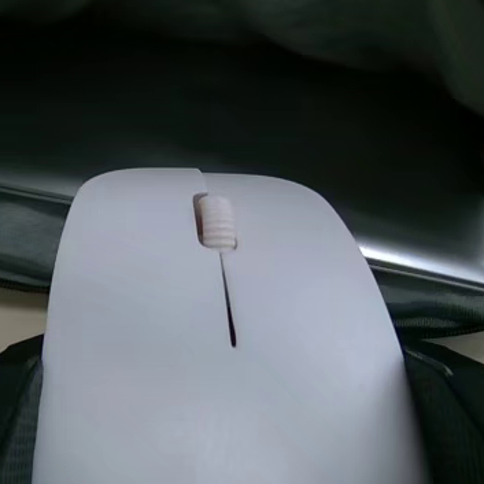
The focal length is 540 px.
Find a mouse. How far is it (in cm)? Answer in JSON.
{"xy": [229, 464], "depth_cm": 6.7}
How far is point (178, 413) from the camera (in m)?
0.070
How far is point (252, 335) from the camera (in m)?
0.078
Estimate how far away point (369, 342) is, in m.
0.080
